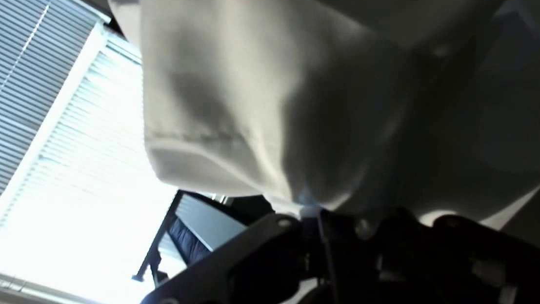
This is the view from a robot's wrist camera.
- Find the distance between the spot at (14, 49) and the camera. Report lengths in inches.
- 57.1 inches, roughly.
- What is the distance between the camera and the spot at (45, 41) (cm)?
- Its depth is about 147.7 centimetres.
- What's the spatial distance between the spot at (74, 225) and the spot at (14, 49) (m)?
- Around 0.755 metres, point to point.
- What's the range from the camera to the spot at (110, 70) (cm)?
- 158.6 centimetres from the camera.
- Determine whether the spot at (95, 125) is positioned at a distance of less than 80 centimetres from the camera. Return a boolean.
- false
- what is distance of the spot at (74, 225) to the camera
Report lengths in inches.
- The depth is 61.5 inches.
